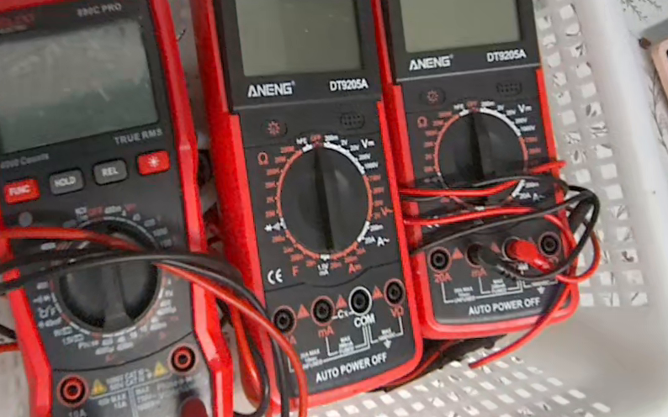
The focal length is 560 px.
Query: what is distance of pixel 336,98 to the camera
Use millimeters.
Result: Looks like 258 mm.
Query: Pixel 508,336 vs pixel 465,139: is the first one nearer the camera? Yes or no?
Result: No
Query: Estimate the camera's range to pixel 435,109. Use millimeters.
Result: It's roughly 291 mm from the lens.
